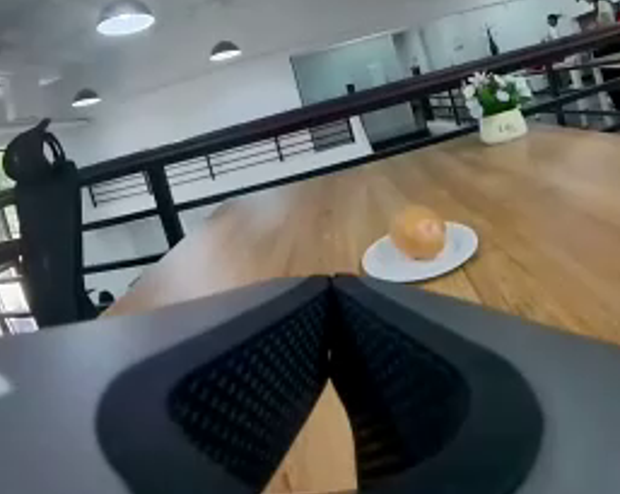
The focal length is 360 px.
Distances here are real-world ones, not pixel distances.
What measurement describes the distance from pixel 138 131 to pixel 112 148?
704 mm

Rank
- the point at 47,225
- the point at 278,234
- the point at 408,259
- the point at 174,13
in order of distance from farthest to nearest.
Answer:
the point at 174,13, the point at 47,225, the point at 278,234, the point at 408,259

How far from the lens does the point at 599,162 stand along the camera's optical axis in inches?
20.94

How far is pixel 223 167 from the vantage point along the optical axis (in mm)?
6904

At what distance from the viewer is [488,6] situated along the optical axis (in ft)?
17.179

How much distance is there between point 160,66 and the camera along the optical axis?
6.074m

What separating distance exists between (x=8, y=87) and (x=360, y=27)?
236.49 inches

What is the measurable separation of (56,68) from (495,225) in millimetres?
7268

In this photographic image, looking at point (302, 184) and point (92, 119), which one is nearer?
point (302, 184)

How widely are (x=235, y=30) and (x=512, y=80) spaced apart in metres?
6.467

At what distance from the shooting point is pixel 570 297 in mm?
316

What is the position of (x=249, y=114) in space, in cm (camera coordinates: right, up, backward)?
(-115.6, 238.4, -639.5)

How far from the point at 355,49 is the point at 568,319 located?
6.929 meters

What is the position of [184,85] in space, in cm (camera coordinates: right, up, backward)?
(-244.9, 289.0, -621.6)

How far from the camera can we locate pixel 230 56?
5.903 m

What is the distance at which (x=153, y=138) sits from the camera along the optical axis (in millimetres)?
6607

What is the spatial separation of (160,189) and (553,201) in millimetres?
1275

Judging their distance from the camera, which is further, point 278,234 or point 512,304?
point 278,234

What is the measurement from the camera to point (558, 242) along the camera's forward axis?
39.7cm

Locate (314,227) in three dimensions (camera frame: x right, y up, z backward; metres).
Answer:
(0.009, 0.036, -0.723)

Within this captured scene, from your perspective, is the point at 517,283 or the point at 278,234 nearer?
the point at 517,283

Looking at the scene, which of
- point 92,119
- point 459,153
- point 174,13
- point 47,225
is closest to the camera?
point 459,153

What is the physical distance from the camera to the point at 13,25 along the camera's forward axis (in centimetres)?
411.3
